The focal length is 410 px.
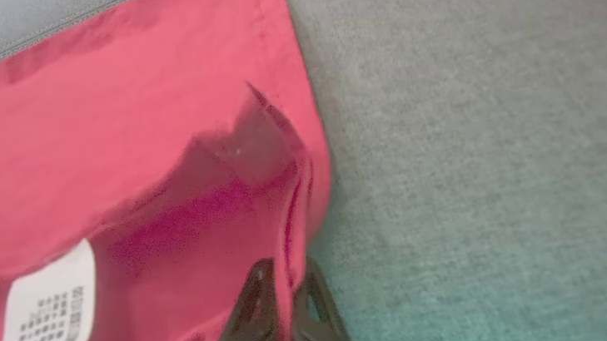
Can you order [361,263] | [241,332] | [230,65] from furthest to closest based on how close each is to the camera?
[230,65]
[361,263]
[241,332]

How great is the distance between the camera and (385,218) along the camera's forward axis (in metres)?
0.111

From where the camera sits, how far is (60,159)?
0.548 feet

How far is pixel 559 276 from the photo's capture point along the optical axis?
9.1 cm

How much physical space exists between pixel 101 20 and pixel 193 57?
90 mm

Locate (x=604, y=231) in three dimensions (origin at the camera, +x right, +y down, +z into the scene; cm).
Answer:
(6.9, 1.4, 9.6)

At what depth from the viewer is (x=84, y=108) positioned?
0.190 m

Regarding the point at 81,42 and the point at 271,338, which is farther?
the point at 81,42

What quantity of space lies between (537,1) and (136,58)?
0.566 feet

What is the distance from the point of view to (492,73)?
0.139 meters

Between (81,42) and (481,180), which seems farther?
(81,42)

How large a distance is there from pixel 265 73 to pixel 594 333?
132 millimetres

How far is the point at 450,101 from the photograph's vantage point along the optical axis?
13.5cm

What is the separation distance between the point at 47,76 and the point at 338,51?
16.2 centimetres

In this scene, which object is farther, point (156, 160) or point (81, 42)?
point (81, 42)

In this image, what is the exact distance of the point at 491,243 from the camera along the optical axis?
0.100 m

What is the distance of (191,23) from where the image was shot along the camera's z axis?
0.215 metres

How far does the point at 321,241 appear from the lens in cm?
11.0

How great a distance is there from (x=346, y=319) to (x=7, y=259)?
117mm

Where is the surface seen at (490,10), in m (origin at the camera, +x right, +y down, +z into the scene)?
(0.067, -0.057, 0.163)

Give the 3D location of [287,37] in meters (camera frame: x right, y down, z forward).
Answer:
(-0.007, -0.053, 0.175)

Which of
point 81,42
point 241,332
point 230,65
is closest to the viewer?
point 241,332

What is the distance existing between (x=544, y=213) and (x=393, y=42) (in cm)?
8.7
